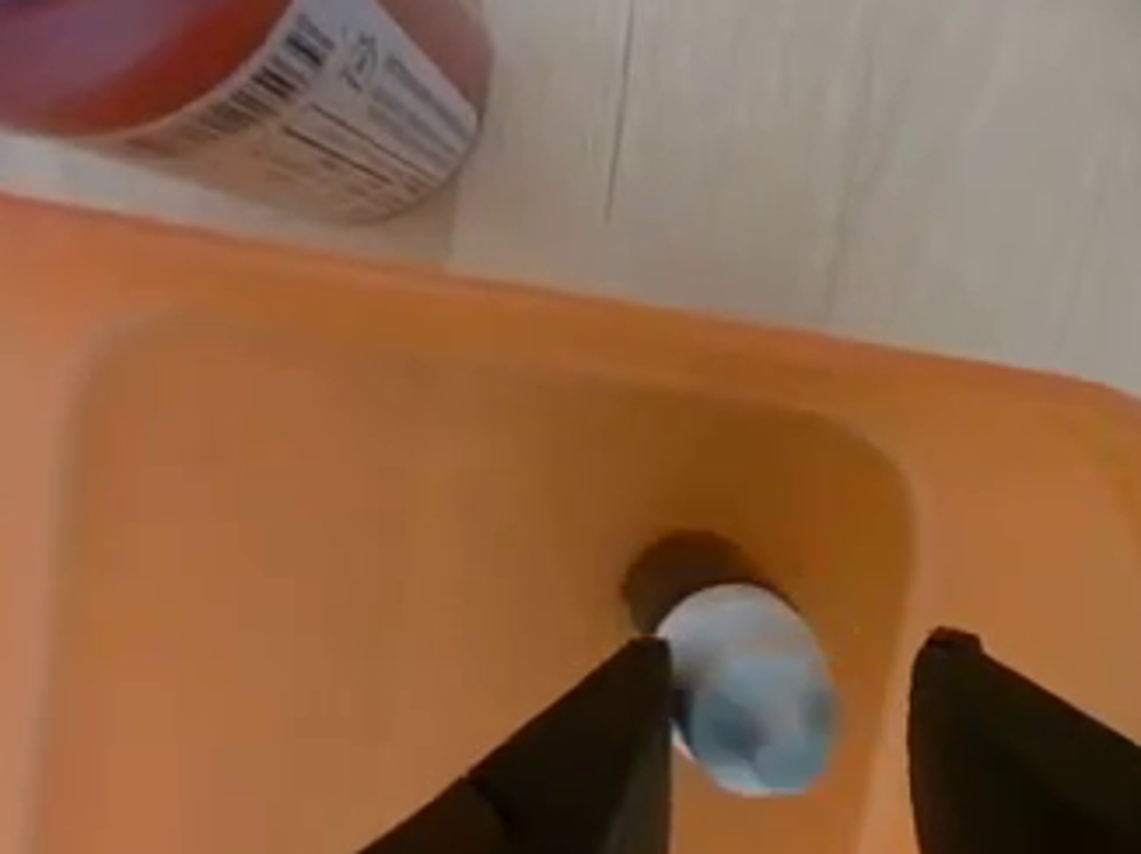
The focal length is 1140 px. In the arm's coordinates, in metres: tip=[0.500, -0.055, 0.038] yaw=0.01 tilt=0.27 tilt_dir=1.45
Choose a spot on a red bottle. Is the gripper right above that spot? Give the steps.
Red bottle: pixel (92, 8)
Going straight down, the gripper lands at: (800, 688)
Gap right in the image: about -0.043 m
Gap up in the image: about 0.049 m
Image right, in the arm's axes = (cos(yaw), sin(yaw)) = (cos(0.01), sin(0.01)) = (1.000, 0.010)
Image up, in the arm's axes = (-sin(yaw), cos(yaw)) = (-0.010, 1.000)
Move = gap right * image right + gap up * image up = -0.043 * (1.000, 0.010) + 0.049 * (-0.010, 1.000) = (-0.043, 0.049) m
New position = tip + move = (0.500, -0.055) + (-0.043, 0.049) = (0.457, -0.006) m
Length of the move = sqrt((-0.043)^2 + 0.049^2) = 0.065 m
Lined up (within 0.02 m)? 0.065 >= 0.02, so no
